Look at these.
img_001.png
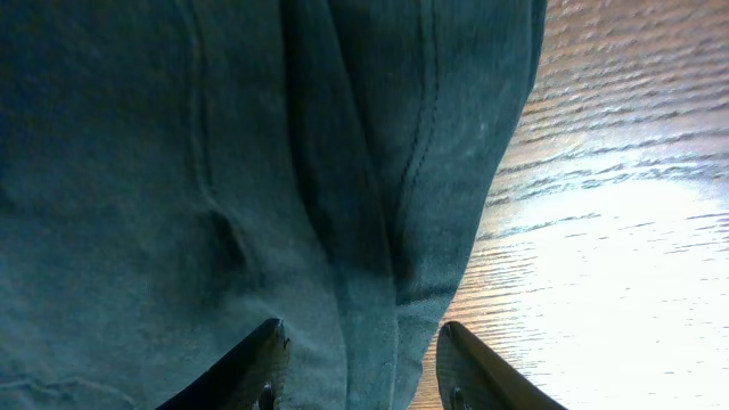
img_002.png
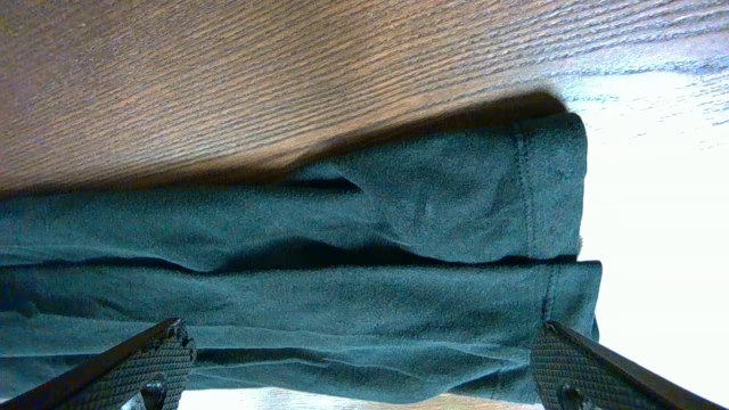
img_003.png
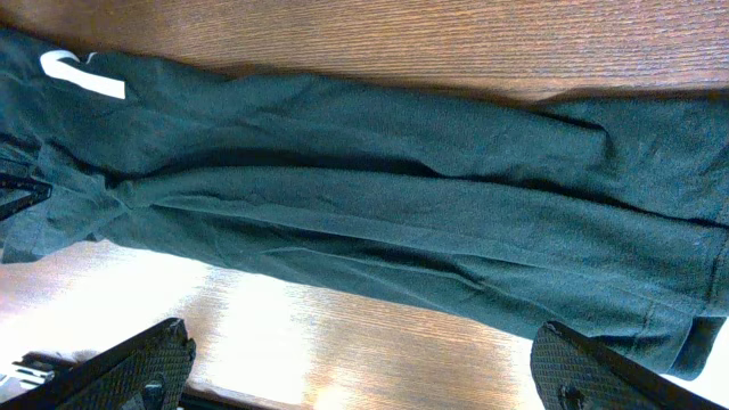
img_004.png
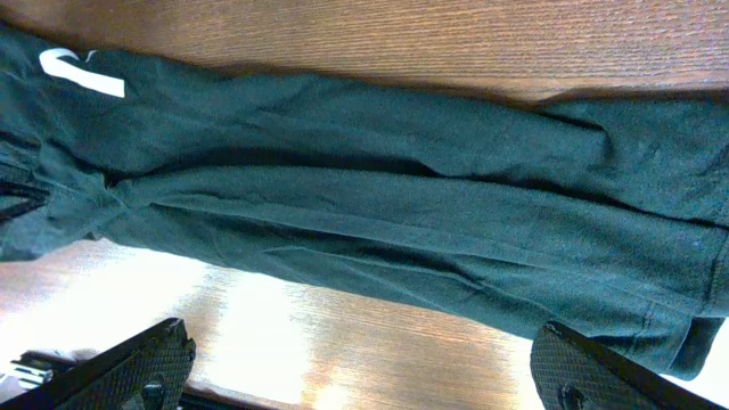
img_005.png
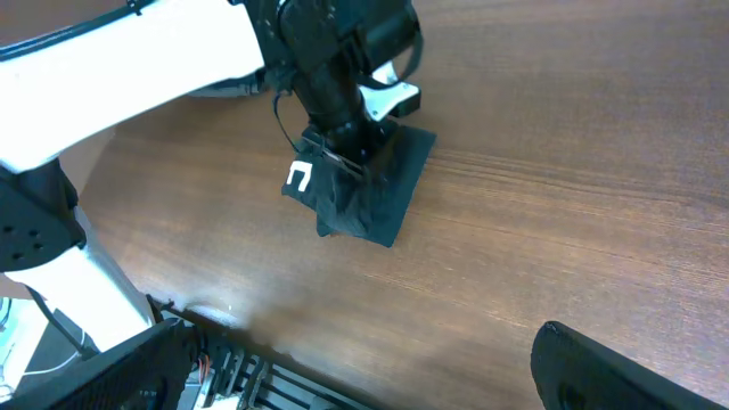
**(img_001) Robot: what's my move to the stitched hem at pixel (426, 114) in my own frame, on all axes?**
right: 1.5 centimeters / up: 5.4 centimeters / forward: 1.6 centimeters

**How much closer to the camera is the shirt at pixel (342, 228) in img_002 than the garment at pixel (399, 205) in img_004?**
8.2 centimeters

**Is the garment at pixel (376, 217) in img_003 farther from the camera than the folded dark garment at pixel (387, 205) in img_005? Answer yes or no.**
no

